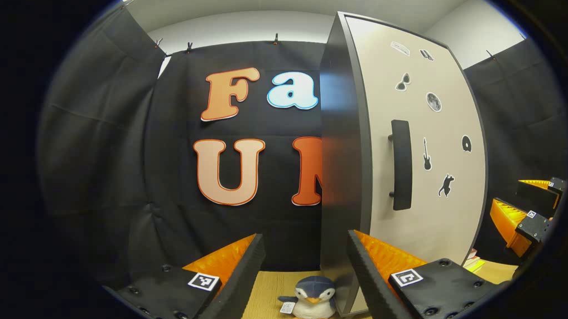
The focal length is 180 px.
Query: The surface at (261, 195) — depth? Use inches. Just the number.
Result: 28.3
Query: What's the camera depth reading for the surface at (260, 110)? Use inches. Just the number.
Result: 30.6
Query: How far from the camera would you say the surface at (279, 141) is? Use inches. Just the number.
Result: 28.8
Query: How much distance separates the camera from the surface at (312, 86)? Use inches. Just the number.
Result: 32.2
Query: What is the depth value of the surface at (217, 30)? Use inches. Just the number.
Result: 31.8
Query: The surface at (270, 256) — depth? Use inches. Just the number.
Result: 28.0
